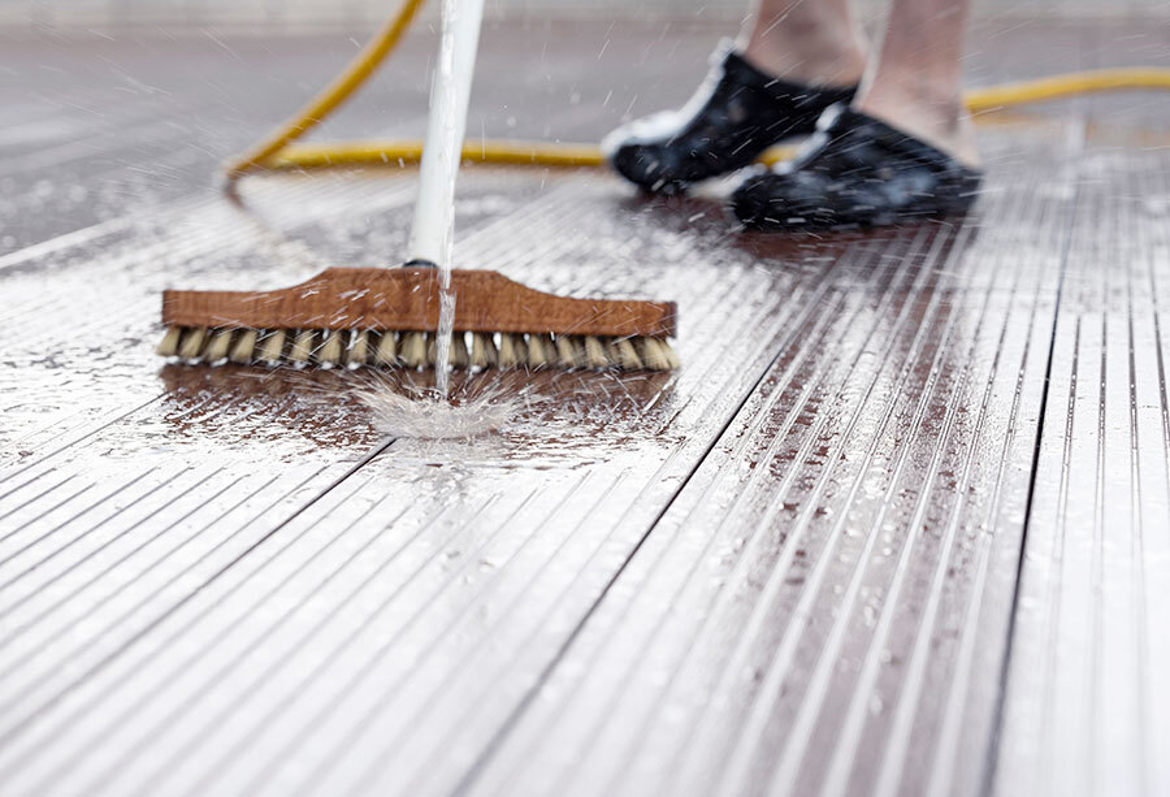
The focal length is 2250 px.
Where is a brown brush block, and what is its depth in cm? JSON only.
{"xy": [416, 307], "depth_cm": 133.0}
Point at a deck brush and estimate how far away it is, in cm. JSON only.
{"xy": [411, 321], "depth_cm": 133.1}
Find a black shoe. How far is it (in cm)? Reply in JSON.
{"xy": [716, 126], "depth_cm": 195.4}
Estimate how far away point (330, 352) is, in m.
1.33
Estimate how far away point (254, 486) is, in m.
1.13
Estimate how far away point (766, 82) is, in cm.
194.8
